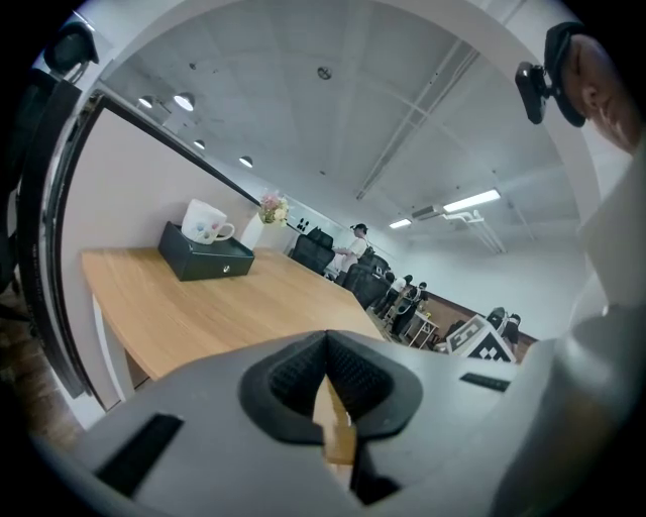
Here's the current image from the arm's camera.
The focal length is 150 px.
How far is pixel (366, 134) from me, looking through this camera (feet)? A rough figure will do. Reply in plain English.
The depth is 9 feet.
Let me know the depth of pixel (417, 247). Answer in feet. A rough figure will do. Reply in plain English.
Close to 16 feet.
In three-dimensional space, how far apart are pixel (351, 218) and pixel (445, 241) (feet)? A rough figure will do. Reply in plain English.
That's roughly 10 feet.
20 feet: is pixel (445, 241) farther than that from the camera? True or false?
False
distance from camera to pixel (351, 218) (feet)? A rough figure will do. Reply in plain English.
Approximately 18 feet.
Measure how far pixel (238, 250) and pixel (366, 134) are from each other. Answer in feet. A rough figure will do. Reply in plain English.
Just about 12 feet.
